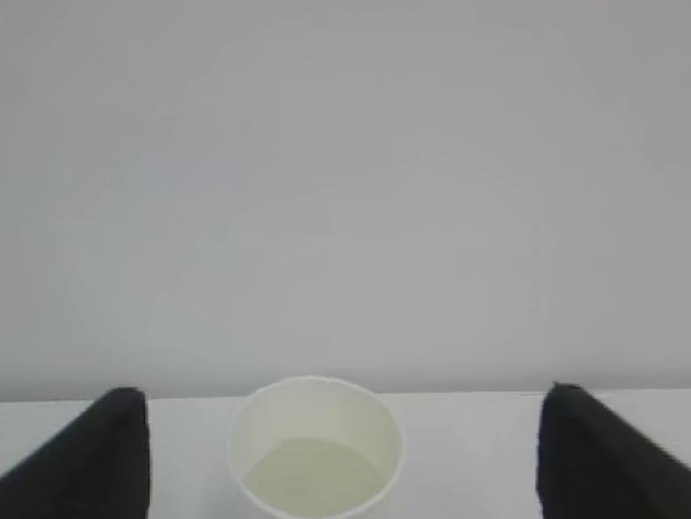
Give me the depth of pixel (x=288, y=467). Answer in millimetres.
Close to 356 millimeters.
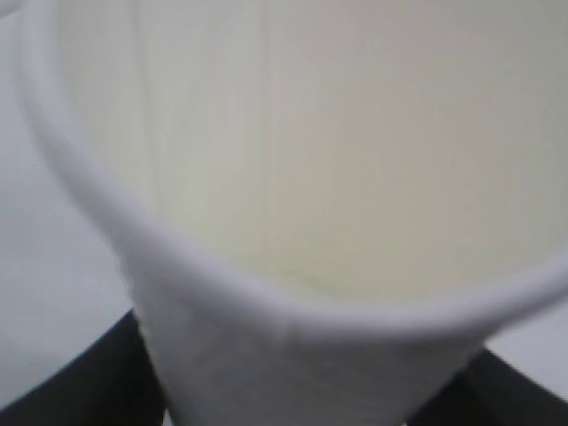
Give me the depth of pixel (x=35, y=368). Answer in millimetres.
Close to 237 millimeters.
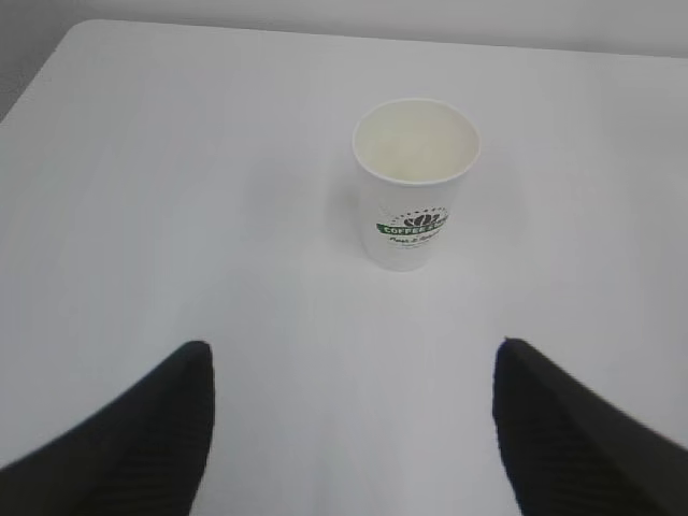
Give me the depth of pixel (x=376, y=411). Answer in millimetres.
Close to 358 millimeters.
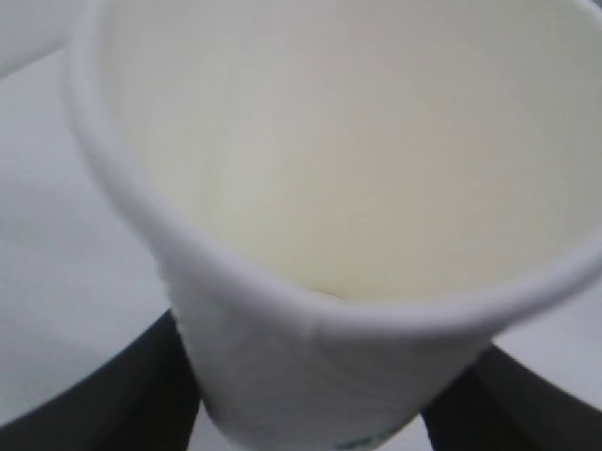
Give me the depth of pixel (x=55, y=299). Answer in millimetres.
Close to 270 millimeters.
